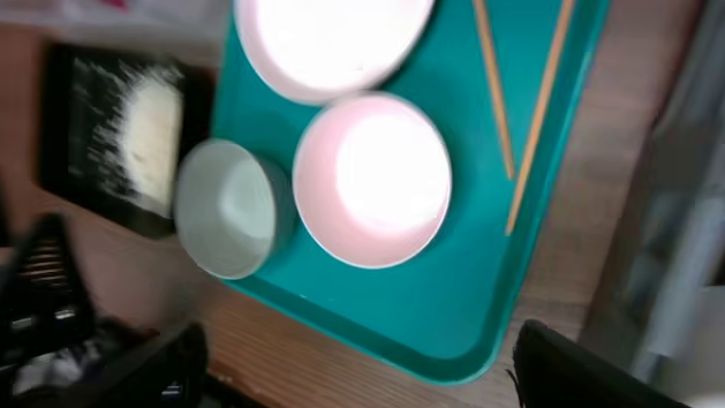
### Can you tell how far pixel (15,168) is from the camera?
591 millimeters

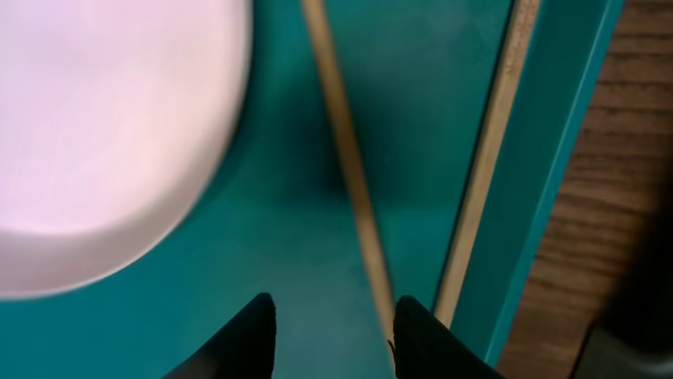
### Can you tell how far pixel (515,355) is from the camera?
143 millimeters

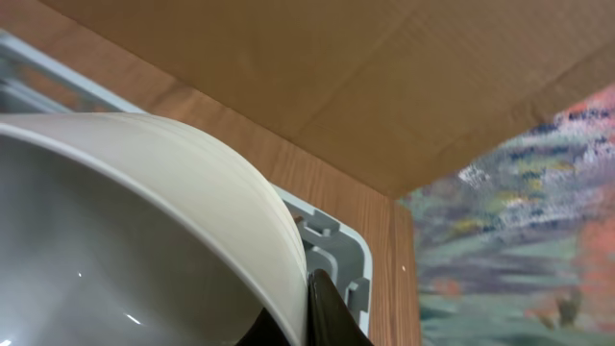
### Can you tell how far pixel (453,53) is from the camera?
319 millimeters

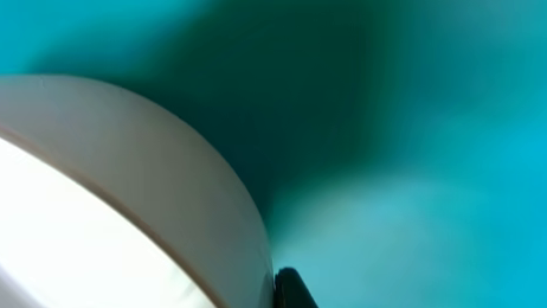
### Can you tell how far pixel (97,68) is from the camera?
122 millimeters

